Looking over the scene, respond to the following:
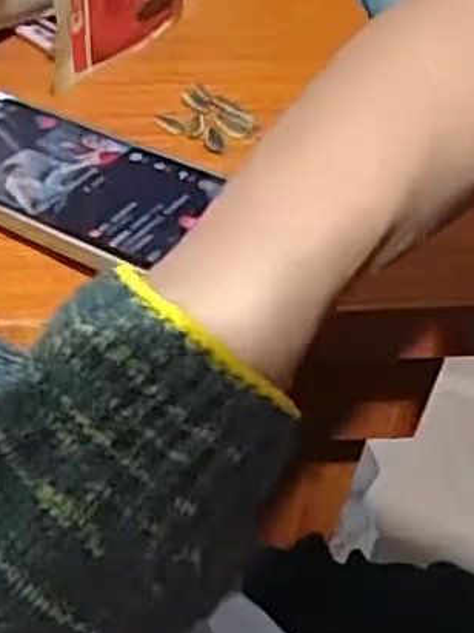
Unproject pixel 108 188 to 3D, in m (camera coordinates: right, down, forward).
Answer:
(-0.059, -0.057, 0.395)

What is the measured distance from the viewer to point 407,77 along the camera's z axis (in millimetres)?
260

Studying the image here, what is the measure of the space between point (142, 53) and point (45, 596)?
0.417 metres

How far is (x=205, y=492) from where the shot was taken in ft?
0.570

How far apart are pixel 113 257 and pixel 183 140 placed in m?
0.124

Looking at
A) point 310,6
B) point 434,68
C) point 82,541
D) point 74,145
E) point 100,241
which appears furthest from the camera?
point 310,6

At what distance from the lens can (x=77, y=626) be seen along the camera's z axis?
16.0 cm

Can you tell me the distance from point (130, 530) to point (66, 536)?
12mm

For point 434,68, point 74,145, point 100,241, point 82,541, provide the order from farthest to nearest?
point 74,145 > point 100,241 > point 434,68 > point 82,541

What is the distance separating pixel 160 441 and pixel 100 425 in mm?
12

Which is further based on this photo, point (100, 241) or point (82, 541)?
point (100, 241)

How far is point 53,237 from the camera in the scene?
370 mm

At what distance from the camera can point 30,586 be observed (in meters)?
0.158

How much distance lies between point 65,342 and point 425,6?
16.1 centimetres

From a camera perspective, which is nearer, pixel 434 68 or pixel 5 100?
pixel 434 68

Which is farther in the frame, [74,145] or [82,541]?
[74,145]

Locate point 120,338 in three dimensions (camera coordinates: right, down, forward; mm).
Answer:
(-25, 5, 184)

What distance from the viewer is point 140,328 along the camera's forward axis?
0.184 meters

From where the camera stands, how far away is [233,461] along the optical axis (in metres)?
0.177

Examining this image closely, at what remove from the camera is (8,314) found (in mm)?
355

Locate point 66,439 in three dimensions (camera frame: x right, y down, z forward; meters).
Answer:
(-0.034, 0.025, 0.172)

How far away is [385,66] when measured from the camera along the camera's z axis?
0.262 metres

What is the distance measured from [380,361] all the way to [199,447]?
0.811 feet
